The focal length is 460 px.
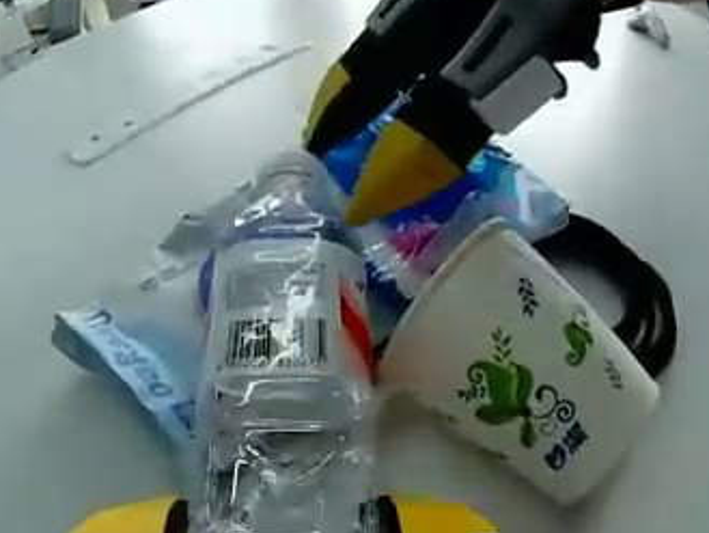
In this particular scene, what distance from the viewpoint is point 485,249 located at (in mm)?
141

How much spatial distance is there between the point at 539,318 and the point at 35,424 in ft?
0.699

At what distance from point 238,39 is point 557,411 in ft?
1.836

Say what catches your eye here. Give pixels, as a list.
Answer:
- clear bottle (279, 404)

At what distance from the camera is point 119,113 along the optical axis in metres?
0.392

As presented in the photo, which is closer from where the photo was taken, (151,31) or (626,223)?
(626,223)

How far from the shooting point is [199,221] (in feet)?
0.774

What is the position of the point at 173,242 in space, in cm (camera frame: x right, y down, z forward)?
(-9.5, -1.4, 22.8)

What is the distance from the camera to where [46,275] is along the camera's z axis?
234 millimetres

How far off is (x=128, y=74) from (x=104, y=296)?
1.354ft

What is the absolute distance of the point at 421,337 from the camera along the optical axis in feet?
0.456

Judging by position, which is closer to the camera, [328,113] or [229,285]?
[229,285]

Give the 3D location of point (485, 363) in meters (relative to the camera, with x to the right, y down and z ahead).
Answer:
(0.040, 0.028, 0.130)

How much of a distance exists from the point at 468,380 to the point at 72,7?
2.329 m

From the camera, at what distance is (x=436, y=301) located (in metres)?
0.138

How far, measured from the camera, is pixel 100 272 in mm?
233

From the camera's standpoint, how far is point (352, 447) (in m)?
0.110

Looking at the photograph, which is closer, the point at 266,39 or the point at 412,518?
the point at 412,518
